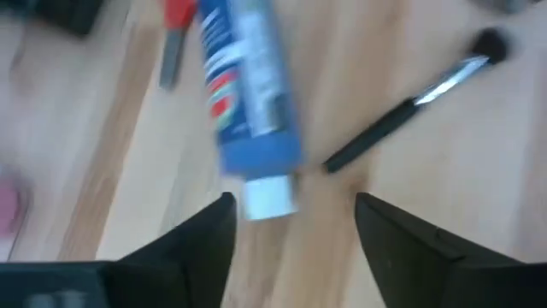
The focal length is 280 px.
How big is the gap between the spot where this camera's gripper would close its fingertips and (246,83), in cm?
7.2

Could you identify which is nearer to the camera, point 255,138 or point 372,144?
point 255,138

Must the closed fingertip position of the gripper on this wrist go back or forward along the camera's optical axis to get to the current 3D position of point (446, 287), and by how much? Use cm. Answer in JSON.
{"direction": "back", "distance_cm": 5.1}

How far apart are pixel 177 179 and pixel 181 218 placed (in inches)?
1.09

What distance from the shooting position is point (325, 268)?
0.174 metres

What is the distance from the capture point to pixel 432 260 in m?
0.063

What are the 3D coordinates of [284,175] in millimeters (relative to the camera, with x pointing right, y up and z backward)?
(5, -10, -151)

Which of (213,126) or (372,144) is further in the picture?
(213,126)

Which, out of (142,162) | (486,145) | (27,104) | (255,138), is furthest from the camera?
(27,104)

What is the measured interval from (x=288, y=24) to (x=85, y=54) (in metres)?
0.166

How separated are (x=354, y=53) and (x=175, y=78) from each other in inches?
5.21

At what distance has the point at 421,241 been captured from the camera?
6.7 centimetres

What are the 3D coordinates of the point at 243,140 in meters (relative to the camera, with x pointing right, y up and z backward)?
(-0.016, 0.008, -0.142)

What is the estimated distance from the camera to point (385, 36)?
19.2 centimetres

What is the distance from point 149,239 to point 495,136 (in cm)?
23.8

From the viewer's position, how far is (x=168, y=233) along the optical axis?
7.0 centimetres

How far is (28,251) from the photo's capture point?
0.670 ft

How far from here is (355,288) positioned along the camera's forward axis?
0.170 meters

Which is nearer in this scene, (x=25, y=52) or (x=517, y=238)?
(x=517, y=238)

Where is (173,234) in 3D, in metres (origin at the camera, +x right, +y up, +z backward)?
(-0.026, -0.020, -0.069)

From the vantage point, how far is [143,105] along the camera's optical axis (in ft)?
0.687

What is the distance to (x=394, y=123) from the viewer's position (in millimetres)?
173

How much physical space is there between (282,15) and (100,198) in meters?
0.191

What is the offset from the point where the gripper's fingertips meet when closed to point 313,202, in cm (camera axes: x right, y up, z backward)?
(1.5, -1.1, -7.2)

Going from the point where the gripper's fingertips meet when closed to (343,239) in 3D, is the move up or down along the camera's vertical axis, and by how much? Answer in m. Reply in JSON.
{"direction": "down", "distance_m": 0.033}

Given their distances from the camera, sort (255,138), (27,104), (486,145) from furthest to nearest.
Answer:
(27,104), (486,145), (255,138)

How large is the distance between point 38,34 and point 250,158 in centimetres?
23.5
